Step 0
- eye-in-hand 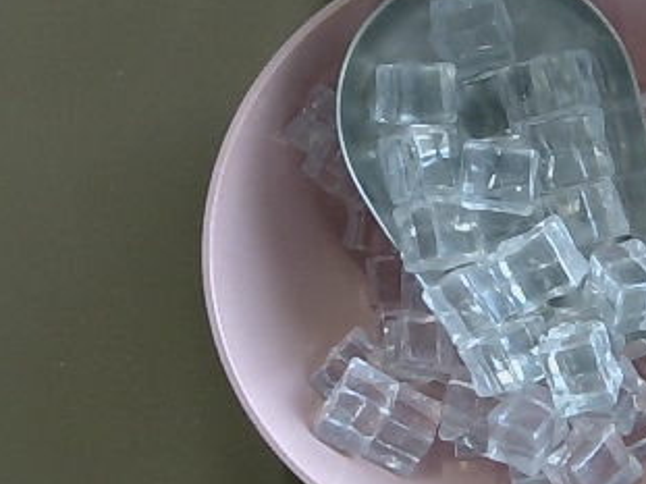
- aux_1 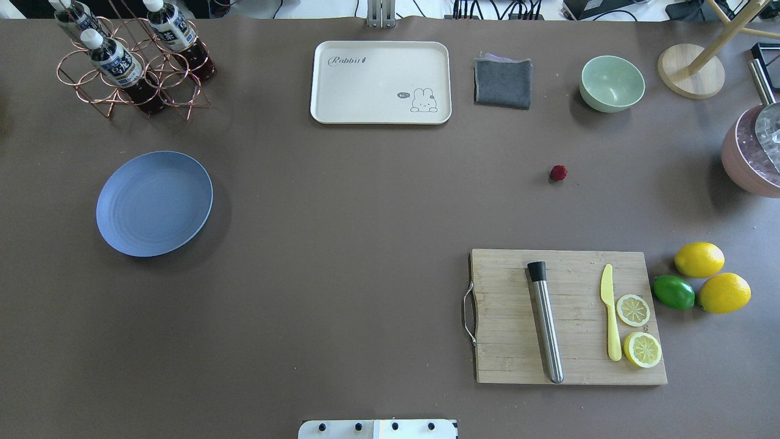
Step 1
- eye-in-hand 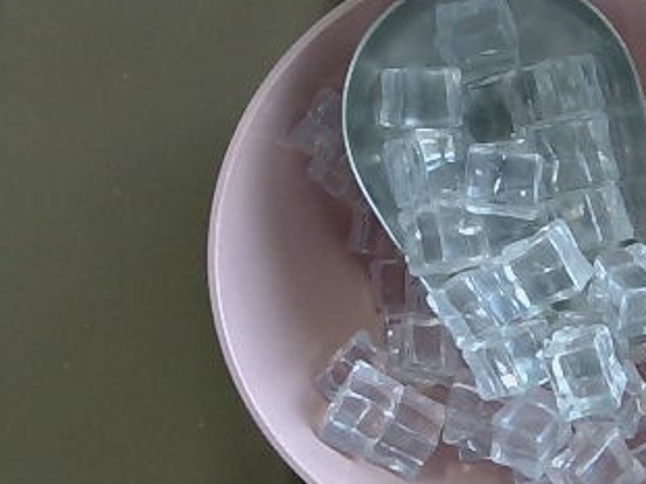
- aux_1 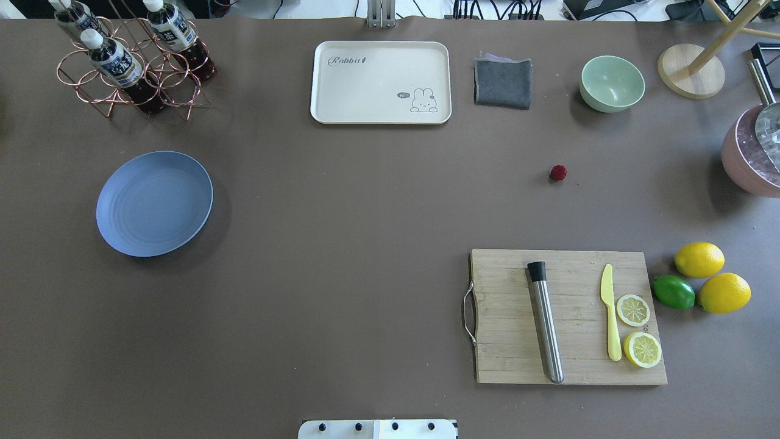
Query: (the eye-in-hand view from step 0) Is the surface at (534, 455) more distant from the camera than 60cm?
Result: Nope.
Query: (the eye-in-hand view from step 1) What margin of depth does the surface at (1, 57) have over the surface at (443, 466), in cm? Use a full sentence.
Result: Compared with the surface at (443, 466), the surface at (1, 57) is farther from the lens by 10.9cm.
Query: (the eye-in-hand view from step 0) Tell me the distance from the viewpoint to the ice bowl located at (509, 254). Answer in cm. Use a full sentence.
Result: The ice bowl located at (509, 254) appears at a camera distance of 31.0cm.
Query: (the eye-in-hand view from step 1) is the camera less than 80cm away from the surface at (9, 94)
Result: Yep.
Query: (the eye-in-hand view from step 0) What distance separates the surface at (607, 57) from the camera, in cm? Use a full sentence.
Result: The picture puts the surface at (607, 57) at a depth of 30.1cm.
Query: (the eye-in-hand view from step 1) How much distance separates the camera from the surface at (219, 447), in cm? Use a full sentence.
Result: The distance from the camera to the surface at (219, 447) is 41.9cm.
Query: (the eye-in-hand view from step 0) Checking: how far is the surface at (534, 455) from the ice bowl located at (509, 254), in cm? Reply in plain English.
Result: Straight-line distance, the surface at (534, 455) to the ice bowl located at (509, 254): 6.9cm.
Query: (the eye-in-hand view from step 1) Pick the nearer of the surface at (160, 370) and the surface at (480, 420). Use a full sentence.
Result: The nearer to the camera, of the surface at (160, 370) and the surface at (480, 420), is the surface at (480, 420).
